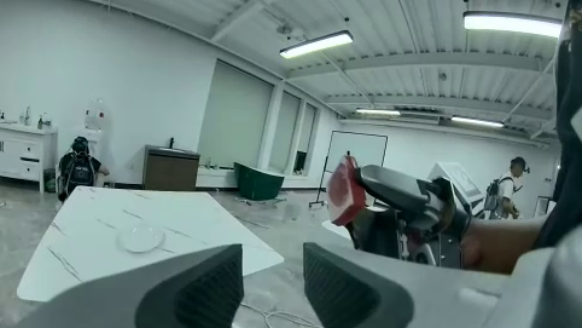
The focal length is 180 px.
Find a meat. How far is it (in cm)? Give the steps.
Pixel: (343, 191)
Edge pixels: (338, 163), (351, 220)
Apparent size = √((351 - 338)² + (220 - 163)²) = 58 px
True size ≈ 6.7 cm
Distance from the camera = focal length · true size / apparent size = 180 · 6.7 / 58 = 20.8 cm
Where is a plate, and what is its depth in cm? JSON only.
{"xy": [141, 237], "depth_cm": 48.1}
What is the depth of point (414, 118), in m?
4.008
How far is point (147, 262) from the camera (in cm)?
39.4
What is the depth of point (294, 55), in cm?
261.7
